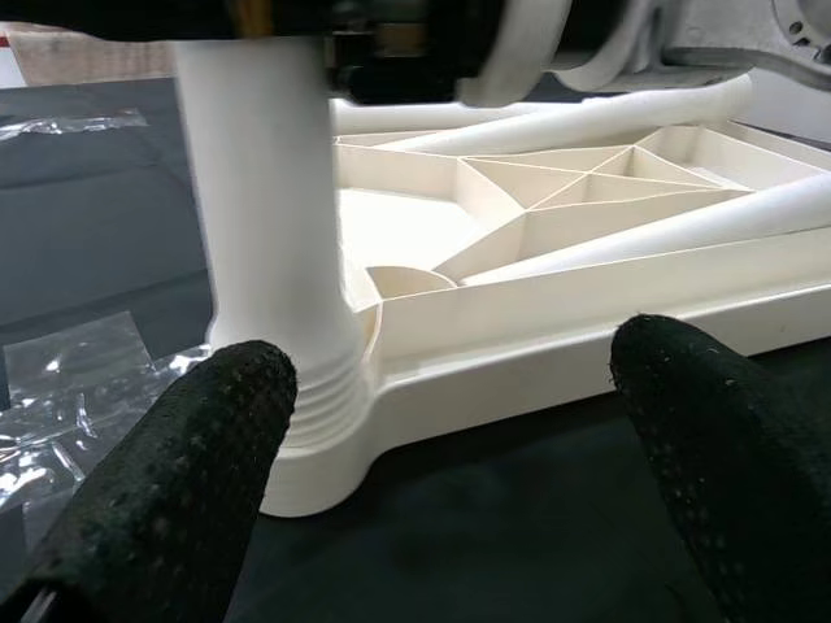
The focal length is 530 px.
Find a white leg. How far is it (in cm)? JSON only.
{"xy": [255, 100], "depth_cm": 11.2}
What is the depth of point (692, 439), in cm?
7.4
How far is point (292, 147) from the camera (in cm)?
12.0
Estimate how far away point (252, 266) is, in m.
0.133
